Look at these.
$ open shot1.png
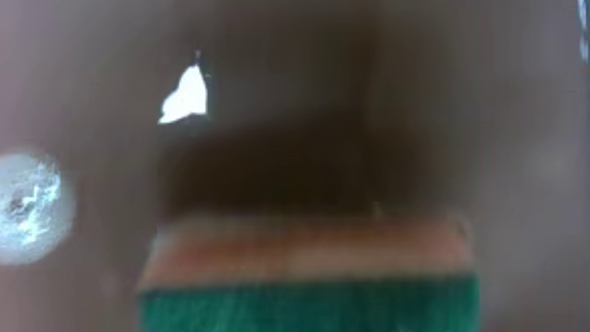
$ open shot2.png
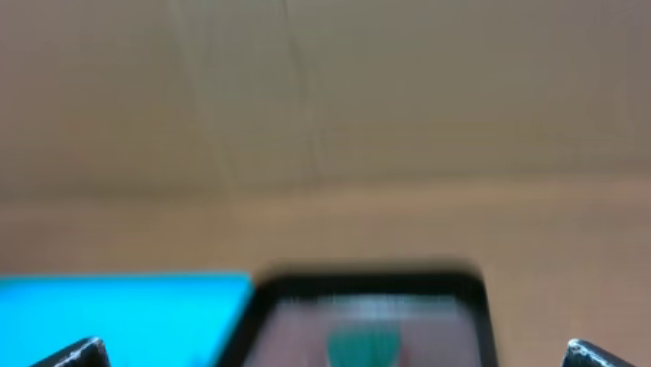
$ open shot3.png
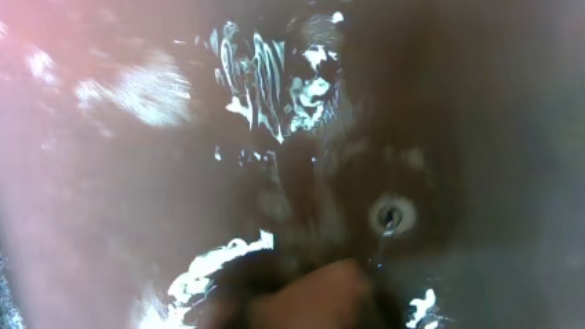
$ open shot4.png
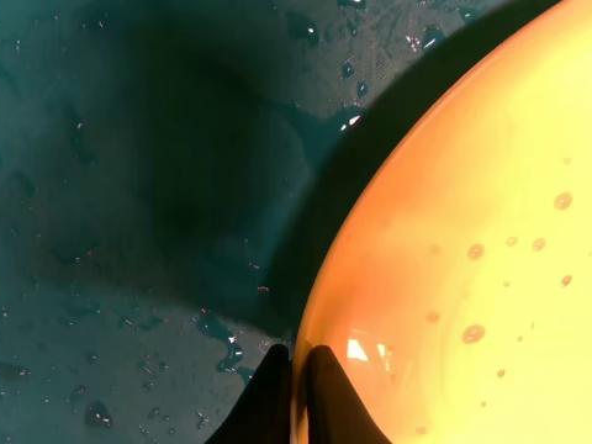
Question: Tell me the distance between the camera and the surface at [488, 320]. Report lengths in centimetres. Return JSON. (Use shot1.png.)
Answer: {"result_cm": 13.0}

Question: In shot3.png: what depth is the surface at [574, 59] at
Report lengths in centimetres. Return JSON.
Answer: {"result_cm": 9.0}

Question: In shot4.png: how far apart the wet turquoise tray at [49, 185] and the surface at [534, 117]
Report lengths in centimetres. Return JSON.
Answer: {"result_cm": 10.9}

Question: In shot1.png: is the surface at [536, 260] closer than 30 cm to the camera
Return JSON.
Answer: {"result": true}

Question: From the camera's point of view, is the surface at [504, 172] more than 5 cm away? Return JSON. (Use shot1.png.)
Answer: {"result": true}

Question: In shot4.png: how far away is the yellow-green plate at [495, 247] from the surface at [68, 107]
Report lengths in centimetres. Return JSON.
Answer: {"result_cm": 10.2}

